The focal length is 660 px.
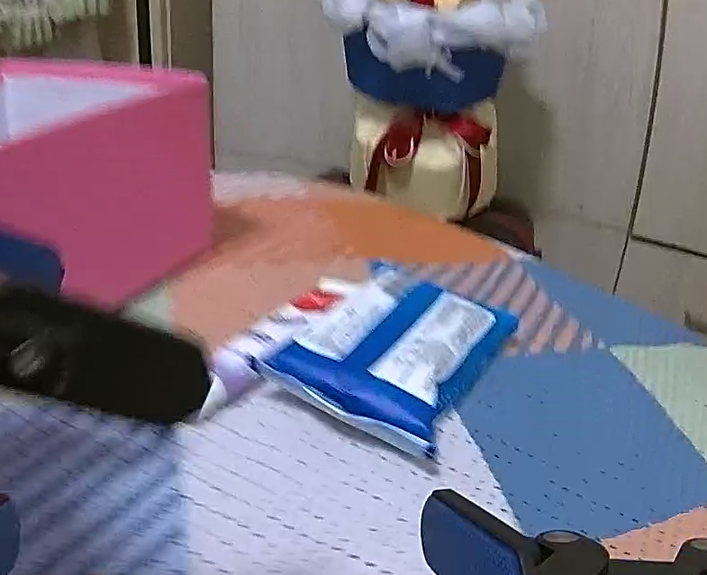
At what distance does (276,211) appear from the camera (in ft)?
1.632

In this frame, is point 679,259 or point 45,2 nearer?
point 679,259

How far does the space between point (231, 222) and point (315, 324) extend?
198 mm

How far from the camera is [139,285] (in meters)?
0.362

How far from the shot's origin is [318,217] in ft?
1.626

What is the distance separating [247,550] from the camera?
0.219 m

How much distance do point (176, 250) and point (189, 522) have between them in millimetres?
198

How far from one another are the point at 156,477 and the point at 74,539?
0.142ft

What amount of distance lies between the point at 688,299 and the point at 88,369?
1.055 m

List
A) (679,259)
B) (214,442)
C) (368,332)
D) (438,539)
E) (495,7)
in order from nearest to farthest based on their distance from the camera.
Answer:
1. (438,539)
2. (214,442)
3. (368,332)
4. (495,7)
5. (679,259)

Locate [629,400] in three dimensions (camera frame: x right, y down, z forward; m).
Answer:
(0.146, 0.055, 0.326)

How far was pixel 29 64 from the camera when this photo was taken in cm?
42.9

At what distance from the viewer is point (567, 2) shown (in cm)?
86.8

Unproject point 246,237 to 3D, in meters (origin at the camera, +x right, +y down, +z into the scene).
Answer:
(-0.071, -0.034, 0.447)

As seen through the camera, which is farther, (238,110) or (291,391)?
(238,110)

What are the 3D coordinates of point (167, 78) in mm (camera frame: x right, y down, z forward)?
(-106, -126, 376)

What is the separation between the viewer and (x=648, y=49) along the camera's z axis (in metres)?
0.855

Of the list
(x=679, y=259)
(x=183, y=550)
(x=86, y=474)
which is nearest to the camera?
(x=183, y=550)

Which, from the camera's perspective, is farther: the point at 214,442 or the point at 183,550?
the point at 214,442

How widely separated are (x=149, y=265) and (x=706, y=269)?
891 mm

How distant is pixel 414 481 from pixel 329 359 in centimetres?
6.1

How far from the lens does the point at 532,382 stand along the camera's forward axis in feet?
1.072

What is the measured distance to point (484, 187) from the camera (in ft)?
2.811
